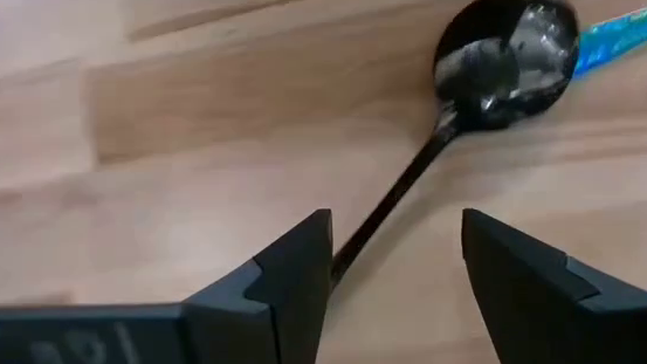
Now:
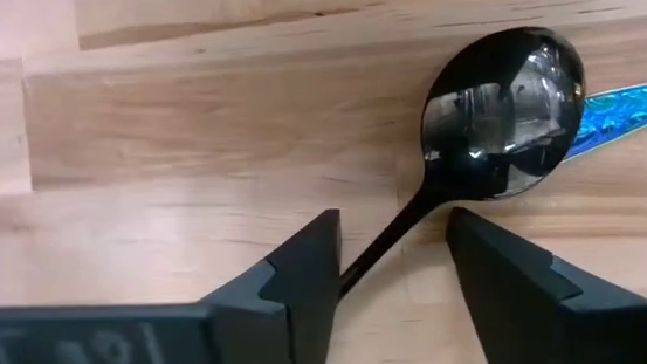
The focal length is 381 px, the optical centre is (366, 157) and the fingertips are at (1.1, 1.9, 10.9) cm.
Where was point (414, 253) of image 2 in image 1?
[434, 191]
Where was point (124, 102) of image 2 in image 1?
[168, 83]
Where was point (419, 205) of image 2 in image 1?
[434, 145]
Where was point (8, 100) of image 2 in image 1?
[71, 92]
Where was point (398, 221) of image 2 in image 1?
[414, 165]
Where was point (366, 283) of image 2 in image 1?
[382, 235]
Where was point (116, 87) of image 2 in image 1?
[160, 70]
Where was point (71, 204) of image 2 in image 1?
[127, 176]
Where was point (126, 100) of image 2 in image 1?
[170, 80]
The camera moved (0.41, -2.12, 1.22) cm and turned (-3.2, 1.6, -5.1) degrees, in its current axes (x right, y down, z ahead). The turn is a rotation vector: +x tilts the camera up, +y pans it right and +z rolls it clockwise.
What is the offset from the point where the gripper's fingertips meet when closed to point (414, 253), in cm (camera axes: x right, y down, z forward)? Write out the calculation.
Same point in image 1: (434, 191)
Lens distortion: small
With the camera's turn undone = (434, 191) rotated by (3.2, -1.6, 5.1) degrees = (421, 175)
Shift in y = 175 - 253 = -78 px
Pixels from centre = 175 - 157 = 18 px
Depth = (focal length * move down - pixels from centre * move ahead) / shift = (381 * (-2.12) - 18 * 1.22) / (-78) = (-807.72 - 21.96) / (-78) = -829.68 / (-78) = 10.6 cm
Right of the camera = (x - centre x) * depth / focal length = (414 - 366) * 10.6 / 381 = 1.3 cm
Down from the camera = (y - centre y) * depth / focal length = (253 - 157) * 10.6 / 381 = 2.7 cm
From the fingertips = (right, down, depth) - fingertips = (1.3, 2.7, 10.6) - (1.1, 1.9, 10.9) = (0.2, 0.8, -0.3) cm
Would closing now pinch that exact spot? yes
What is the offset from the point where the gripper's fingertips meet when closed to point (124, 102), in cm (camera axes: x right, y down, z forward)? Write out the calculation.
Same point in image 1: (168, 83)
Lens distortion: small
With the camera's turn undone = (168, 83) rotated by (3.2, -1.6, 5.1) degrees = (160, 41)
Shift in y = 41 - 102 = -61 px
Pixels from centre = 41 - 157 = -116 px
Depth = (focal length * move down - pixels from centre * move ahead) / shift = (381 * (-2.12) - (-116) * 1.22) / (-61) = (-807.72 - (-141.52)) / (-61) = -666.2 / (-61) = 10.9 cm
Right of the camera = (x - centre x) * depth / focal length = (124 - 366) * 10.9 / 381 = -6.9 cm
Down from the camera = (y - centre y) * depth / focal length = (102 - 157) * 10.9 / 381 = -1.6 cm
From the fingertips = (right, down, depth) - fingertips = (-6.9, -1.6, 10.9) - (1.1, 1.9, 10.9) = (-8.0, -3.5, 0.0) cm
Would closing now pinch that exact spot? no
